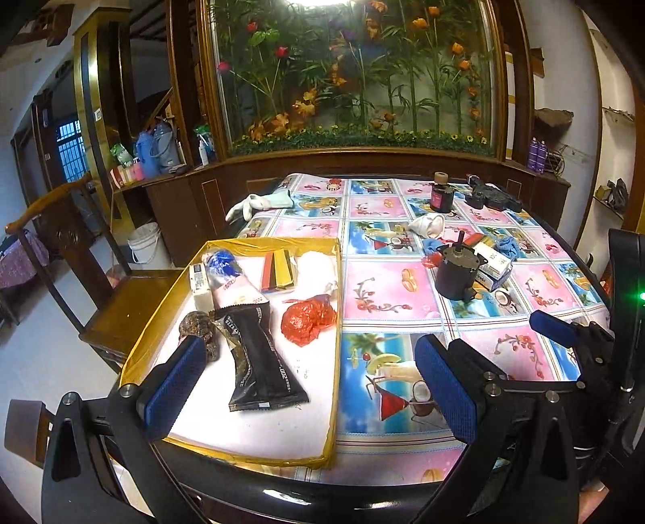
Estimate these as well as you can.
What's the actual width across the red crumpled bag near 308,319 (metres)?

0.062 metres.

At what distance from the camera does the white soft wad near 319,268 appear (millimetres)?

344 millimetres.

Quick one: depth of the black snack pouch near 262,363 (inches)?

8.5 inches.

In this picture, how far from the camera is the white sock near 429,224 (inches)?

15.6 inches.

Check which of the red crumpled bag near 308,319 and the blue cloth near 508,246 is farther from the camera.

The blue cloth.

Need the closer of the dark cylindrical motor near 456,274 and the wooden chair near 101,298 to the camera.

The dark cylindrical motor.

